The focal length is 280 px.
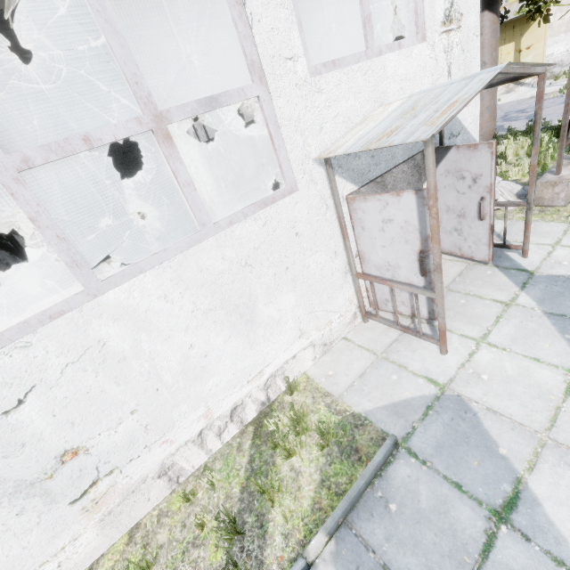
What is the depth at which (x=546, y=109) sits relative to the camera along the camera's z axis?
45.0 ft

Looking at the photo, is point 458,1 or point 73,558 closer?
point 73,558

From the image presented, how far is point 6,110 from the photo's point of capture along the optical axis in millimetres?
10320

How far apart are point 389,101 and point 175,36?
930cm

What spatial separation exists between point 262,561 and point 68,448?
7.43 ft

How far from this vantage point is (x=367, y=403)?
3.90m

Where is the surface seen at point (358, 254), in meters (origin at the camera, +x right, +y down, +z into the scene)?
(1.25, -0.52, 4.87)

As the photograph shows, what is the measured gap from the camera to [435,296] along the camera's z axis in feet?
12.1

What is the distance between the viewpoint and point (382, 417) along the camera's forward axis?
368cm

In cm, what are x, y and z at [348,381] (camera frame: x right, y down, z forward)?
(96, 146, 430)

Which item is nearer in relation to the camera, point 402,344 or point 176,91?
point 402,344

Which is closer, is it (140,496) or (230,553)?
(230,553)

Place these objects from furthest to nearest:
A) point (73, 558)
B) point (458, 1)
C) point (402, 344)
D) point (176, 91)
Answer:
1. point (176, 91)
2. point (458, 1)
3. point (402, 344)
4. point (73, 558)

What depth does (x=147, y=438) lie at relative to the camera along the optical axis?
3385 millimetres

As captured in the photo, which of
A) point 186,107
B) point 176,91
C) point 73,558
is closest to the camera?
point 186,107

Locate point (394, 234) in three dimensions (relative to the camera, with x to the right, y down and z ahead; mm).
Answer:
(1619, -747, 4230)

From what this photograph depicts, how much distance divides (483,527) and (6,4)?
10.7 meters

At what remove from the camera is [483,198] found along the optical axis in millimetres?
4898

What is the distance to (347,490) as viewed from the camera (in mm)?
3117

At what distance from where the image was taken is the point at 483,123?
7.54 metres

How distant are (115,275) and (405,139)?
3187 millimetres

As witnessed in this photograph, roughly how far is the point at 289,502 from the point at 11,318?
8.49 m

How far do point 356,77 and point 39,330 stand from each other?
190 inches
